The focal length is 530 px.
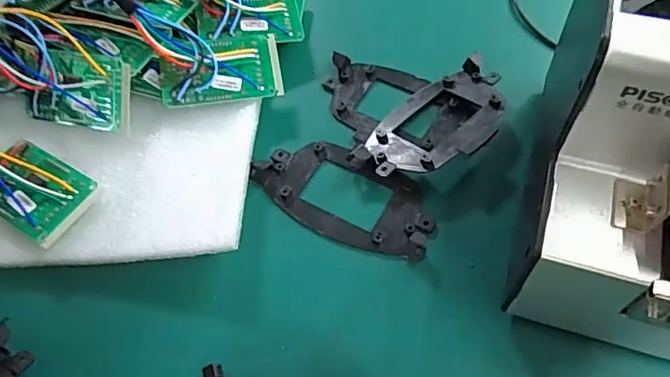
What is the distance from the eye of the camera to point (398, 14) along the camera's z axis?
1.413 ft

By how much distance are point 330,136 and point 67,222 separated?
0.574ft

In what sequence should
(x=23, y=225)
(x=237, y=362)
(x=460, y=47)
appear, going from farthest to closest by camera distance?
(x=460, y=47) → (x=23, y=225) → (x=237, y=362)

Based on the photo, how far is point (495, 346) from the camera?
282 millimetres

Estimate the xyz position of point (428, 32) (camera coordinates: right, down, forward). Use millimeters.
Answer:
(74, -123, 417)

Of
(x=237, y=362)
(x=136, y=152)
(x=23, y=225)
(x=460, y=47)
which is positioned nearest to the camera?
(x=237, y=362)

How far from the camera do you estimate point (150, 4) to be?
383mm

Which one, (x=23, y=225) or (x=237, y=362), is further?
(x=23, y=225)

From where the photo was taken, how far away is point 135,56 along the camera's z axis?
36.6 centimetres

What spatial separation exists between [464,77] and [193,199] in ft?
0.68

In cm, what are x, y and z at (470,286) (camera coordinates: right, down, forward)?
(7.9, 5.7, 30.1)

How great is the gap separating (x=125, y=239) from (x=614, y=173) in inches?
10.55

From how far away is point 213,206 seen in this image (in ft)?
1.04

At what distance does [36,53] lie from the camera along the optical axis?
369 mm

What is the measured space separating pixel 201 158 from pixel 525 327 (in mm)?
221

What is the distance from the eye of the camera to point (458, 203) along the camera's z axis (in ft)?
1.09

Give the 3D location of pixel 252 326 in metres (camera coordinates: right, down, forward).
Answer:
(-0.047, 0.078, 0.298)

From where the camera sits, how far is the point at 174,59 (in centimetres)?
35.8

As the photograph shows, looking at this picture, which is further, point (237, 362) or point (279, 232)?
point (279, 232)

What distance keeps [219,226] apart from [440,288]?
13.3 centimetres

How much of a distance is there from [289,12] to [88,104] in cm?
16.0

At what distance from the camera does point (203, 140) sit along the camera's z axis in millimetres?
351

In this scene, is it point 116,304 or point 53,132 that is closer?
point 116,304
